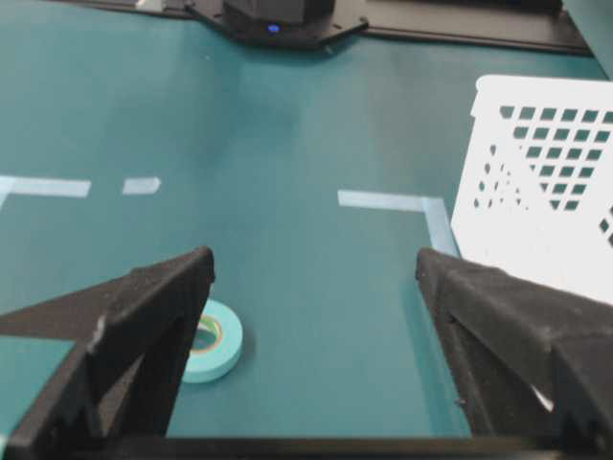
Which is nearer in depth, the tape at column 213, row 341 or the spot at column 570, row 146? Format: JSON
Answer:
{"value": "tape at column 213, row 341"}
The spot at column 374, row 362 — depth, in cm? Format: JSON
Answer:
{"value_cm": 38.4}
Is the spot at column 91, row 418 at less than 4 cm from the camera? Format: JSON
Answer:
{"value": false}
